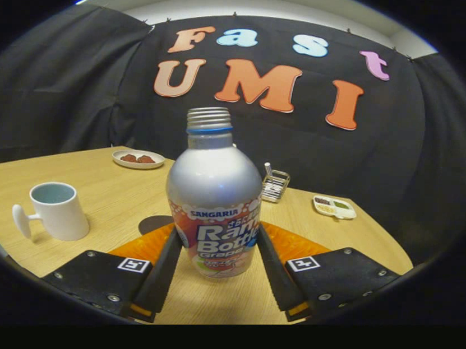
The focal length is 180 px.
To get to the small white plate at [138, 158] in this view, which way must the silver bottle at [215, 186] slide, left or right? left
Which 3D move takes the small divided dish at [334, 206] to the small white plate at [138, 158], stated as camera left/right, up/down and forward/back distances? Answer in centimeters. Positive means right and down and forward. -73.7, -20.3, 13.1
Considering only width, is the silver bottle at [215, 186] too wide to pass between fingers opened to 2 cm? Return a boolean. True
